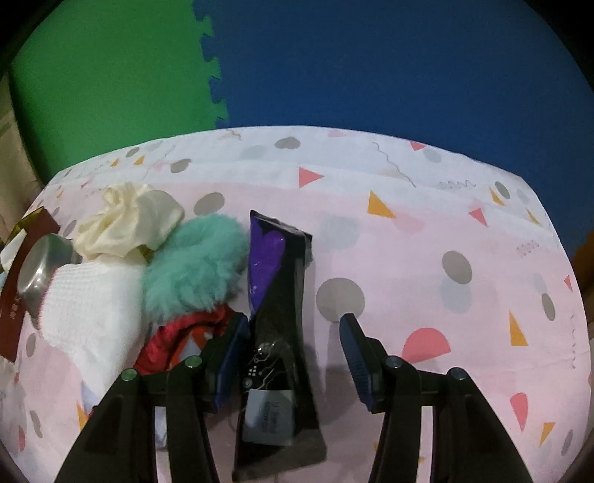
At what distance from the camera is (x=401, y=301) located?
13.6 centimetres

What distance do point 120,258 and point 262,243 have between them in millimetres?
86

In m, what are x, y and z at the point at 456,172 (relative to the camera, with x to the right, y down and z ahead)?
(0.207, -0.106, 0.222)

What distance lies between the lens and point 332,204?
0.189 m

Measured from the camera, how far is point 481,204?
191mm

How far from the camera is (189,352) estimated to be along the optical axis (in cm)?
10.1

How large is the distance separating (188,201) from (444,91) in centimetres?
34.4

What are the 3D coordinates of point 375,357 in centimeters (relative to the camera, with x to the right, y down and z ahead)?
(3.1, 3.8, 7.7)

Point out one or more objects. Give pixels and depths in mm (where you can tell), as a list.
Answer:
- cream scrunchie (130, 219): 105 mm
- white cloth (92, 301)
- tablecloth (408, 223): 175 mm
- red scrunchie (178, 337): 105 mm
- steel bowl (37, 267)
- teal fluffy scrunchie (196, 263): 112 mm

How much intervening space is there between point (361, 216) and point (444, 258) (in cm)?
7.7

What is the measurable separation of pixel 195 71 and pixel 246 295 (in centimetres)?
33.2

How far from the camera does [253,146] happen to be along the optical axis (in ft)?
0.826

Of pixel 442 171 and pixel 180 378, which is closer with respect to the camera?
pixel 180 378

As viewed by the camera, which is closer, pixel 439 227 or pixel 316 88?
pixel 439 227

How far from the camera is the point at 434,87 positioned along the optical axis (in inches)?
7.57

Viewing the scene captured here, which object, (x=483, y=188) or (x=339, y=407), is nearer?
(x=339, y=407)

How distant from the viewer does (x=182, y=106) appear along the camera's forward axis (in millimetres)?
278

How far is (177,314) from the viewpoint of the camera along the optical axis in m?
0.106
